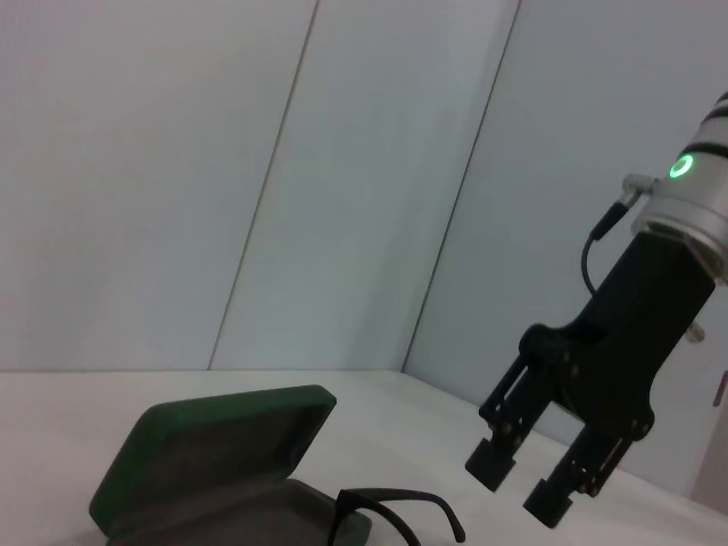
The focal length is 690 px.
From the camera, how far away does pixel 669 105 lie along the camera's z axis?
83.7cm

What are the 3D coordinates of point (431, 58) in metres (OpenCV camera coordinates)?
(0.087, -0.253, 0.804)

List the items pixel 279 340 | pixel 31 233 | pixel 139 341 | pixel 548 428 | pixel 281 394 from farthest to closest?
pixel 548 428, pixel 279 340, pixel 139 341, pixel 31 233, pixel 281 394

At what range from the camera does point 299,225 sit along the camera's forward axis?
709 mm

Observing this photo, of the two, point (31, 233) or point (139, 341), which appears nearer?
point (31, 233)

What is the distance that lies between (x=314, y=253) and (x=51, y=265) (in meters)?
0.29

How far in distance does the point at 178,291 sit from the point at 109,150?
0.475 feet

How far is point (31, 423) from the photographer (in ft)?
1.46

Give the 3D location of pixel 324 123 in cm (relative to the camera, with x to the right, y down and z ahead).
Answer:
(-3.2, -15.3, 69.0)

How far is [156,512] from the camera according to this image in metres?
0.33

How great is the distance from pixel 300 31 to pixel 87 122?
22.3 centimetres

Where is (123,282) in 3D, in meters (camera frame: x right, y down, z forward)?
(-0.188, 0.005, 0.562)

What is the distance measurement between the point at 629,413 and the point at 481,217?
60.0cm

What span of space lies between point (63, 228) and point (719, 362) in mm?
700

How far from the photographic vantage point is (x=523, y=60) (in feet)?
3.05

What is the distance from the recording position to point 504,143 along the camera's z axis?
93.2 centimetres

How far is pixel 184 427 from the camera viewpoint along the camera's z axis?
301 millimetres

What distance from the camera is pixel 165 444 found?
296 millimetres

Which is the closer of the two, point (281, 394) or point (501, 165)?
point (281, 394)

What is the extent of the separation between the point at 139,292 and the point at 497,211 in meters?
0.52

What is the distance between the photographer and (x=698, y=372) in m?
0.80

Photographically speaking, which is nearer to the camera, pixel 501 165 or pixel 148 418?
pixel 148 418

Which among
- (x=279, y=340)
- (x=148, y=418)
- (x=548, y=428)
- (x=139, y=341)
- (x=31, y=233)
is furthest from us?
(x=548, y=428)
